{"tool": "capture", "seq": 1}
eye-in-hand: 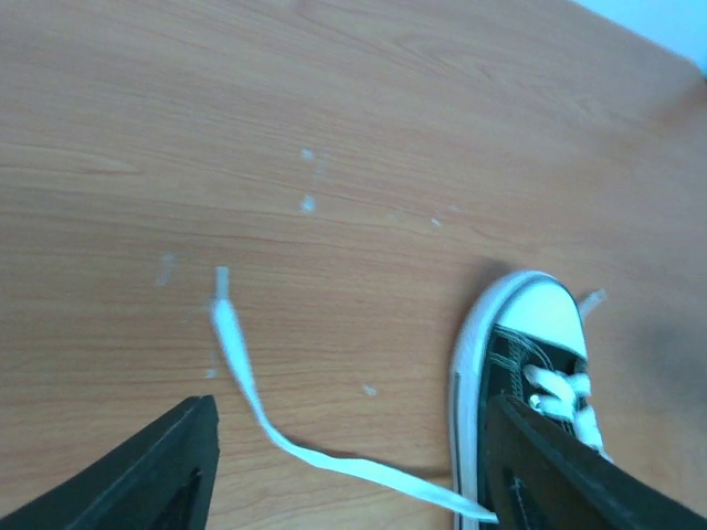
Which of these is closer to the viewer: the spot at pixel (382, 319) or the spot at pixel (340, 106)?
spot at pixel (382, 319)
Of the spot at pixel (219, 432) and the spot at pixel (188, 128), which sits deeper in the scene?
spot at pixel (188, 128)
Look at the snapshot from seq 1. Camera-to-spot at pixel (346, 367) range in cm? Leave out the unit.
24.8
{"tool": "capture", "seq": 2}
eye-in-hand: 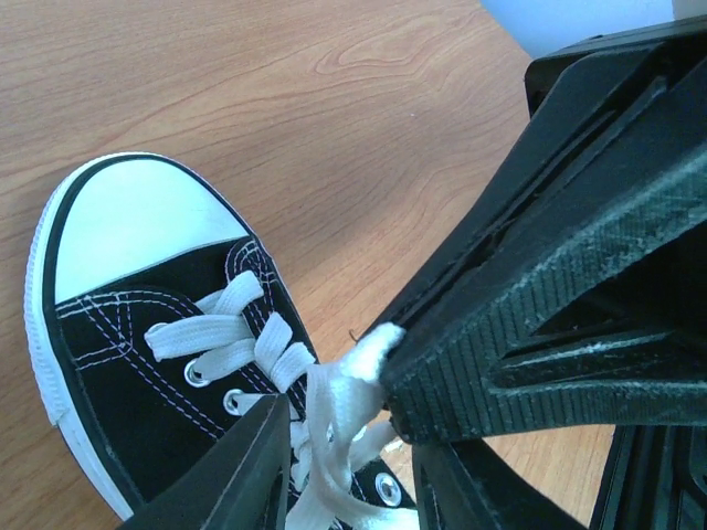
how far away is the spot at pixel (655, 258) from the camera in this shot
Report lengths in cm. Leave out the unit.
8.5
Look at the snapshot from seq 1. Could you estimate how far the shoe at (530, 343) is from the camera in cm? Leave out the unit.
26.5
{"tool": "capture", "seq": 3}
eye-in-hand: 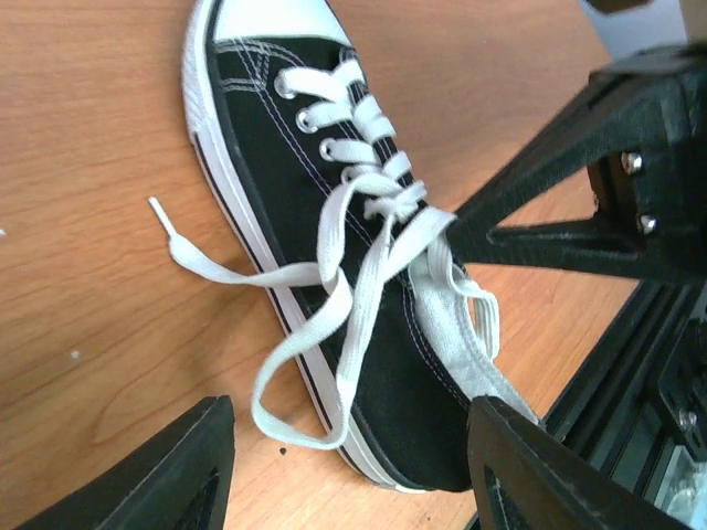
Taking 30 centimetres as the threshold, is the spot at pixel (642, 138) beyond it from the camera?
no
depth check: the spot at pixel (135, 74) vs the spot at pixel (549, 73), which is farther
spot at pixel (549, 73)
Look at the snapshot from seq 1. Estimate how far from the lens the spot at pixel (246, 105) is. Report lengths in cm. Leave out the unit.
28.2
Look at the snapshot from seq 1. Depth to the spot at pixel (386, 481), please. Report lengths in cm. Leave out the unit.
23.4
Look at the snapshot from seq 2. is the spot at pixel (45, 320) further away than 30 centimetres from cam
no
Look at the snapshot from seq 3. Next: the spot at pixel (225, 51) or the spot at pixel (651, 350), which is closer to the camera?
spot at pixel (225, 51)
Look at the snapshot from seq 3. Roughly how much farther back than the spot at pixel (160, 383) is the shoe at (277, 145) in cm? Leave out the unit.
2.6
